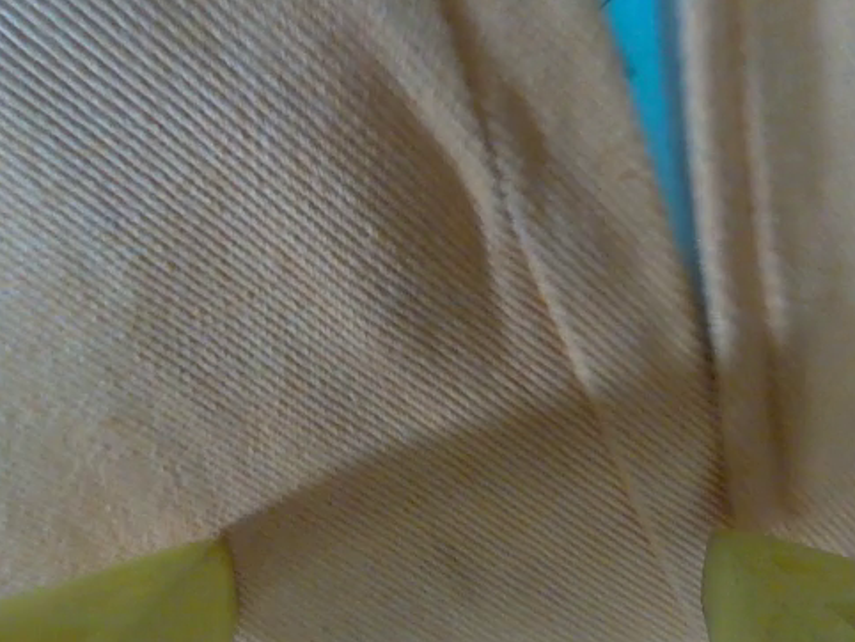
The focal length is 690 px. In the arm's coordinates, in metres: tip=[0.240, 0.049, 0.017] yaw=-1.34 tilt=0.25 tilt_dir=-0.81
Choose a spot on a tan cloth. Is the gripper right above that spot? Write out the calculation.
Tan cloth: at (277, 249)
Going straight down, the gripper lands at: (455, 544)
Offset right in the picture ≈ -0.021 m
Offset up in the picture ≈ 0.044 m
Picture right, in the arm's axes = (cos(yaw), sin(yaw)) = (cos(-1.34), sin(-1.34)) = (0.229, -0.973)
Picture up, in the arm's axes = (-sin(yaw), cos(yaw)) = (0.973, 0.229)
Move = offset right × picture right + offset up × picture up = -0.021 × (0.229, -0.973) + 0.044 × (0.973, 0.229) = (0.038, 0.031) m
Goal = tip + move = (0.240, 0.049) + (0.038, 0.031) = (0.278, 0.080) m
Distance to move = √(0.038² + 0.031²) = 0.049 m
Lined up (within 0.02 m)? 0.049 ≥ 0.02, so no
